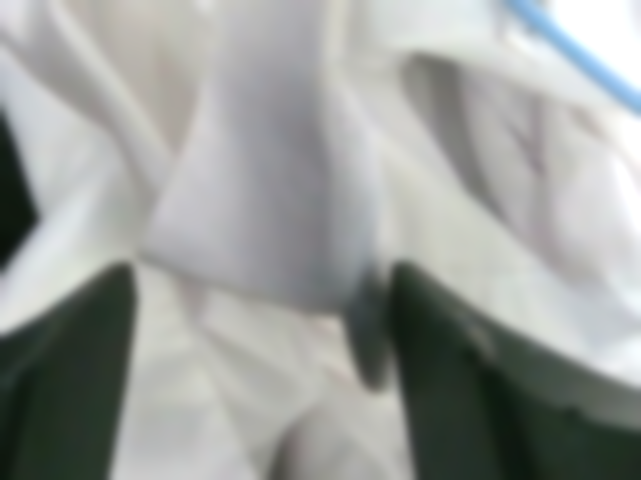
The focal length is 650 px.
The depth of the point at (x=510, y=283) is 19.4cm.
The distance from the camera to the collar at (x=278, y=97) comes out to 11.8cm.
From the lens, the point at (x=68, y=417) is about 9.9cm away.
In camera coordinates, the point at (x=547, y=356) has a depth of 9.6cm.
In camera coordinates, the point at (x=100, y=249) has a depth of 17.3cm.
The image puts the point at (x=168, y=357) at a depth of 18.9cm.
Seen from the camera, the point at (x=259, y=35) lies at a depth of 11.7cm.
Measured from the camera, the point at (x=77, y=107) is 16.6cm away.
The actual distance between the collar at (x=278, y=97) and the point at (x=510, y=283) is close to 10.6cm.
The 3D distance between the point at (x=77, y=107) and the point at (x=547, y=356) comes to 13.0cm.
